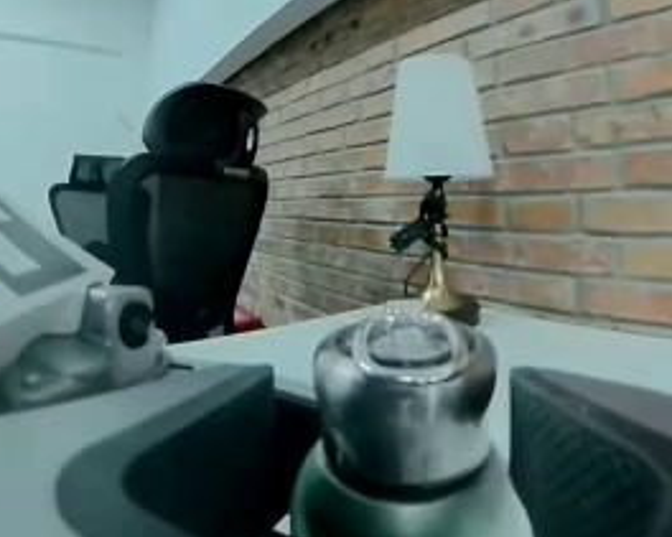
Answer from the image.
Looking at this photo, what's the depth of the steel lid at (400, 393) in cm? Round it.
Answer: approx. 9 centimeters
Camera-to-spot at pixel (141, 164) range in cm? Round it.
Answer: approx. 61 centimeters
From this vantage point, how far off is the spot at pixel (304, 250) in cm? Round it.
Answer: approx. 106 centimeters
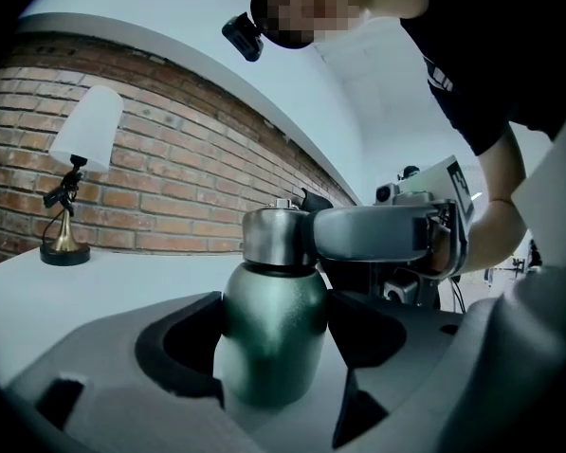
Looking at this photo, what's the depth of the lid at (277, 236) in cm? Round it.
Answer: approx. 8 centimeters
Camera-to-dark green travel cup at (270, 347) range in cm? Round it.
Answer: approx. 7 centimeters
From this vantage point, how far off is the spot at pixel (297, 263) in cm? Round it.
Answer: approx. 8 centimeters
